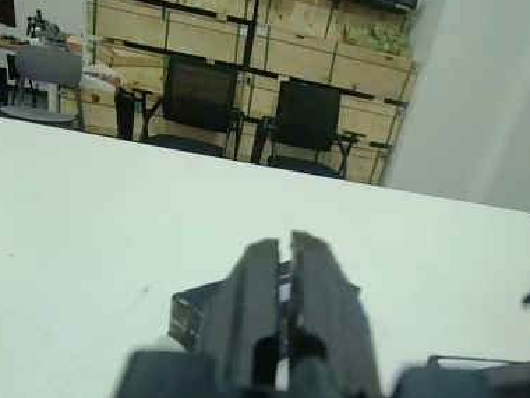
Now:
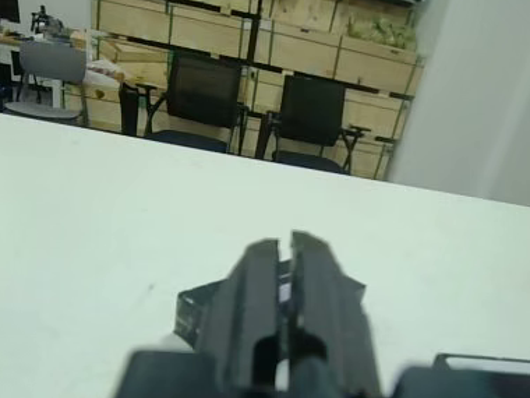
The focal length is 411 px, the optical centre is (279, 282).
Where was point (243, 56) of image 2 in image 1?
[239, 62]
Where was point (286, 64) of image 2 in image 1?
[282, 70]
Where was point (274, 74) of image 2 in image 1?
[269, 80]
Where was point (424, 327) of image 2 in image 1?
[419, 329]
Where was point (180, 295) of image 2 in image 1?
[174, 297]
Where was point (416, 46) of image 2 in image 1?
[410, 53]
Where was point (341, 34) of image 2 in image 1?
[336, 40]
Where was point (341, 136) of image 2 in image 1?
[336, 141]
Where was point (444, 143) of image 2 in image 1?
[438, 148]
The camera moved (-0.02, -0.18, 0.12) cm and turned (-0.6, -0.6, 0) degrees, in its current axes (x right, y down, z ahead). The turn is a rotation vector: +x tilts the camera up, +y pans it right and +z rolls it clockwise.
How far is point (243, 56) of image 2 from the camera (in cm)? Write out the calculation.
Same point in image 1: (239, 62)
Lens distortion: small
Corrected for the turn = (239, 62) rotated by (0.6, 0.6, 0) degrees = (243, 57)
Disparity in y = 57 - 56 = 1 px, too small to triangulate
Estimated depth ≈ 305.3 cm
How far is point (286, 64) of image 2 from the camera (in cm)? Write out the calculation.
Same point in image 1: (282, 70)
Lens distortion: small
Corrected for the turn = (282, 70) rotated by (0.6, 0.6, 0) degrees = (286, 64)
Disparity in x = 286 - 286 = 0 px, too small to triangulate
Estimated depth ≈ 304.0 cm
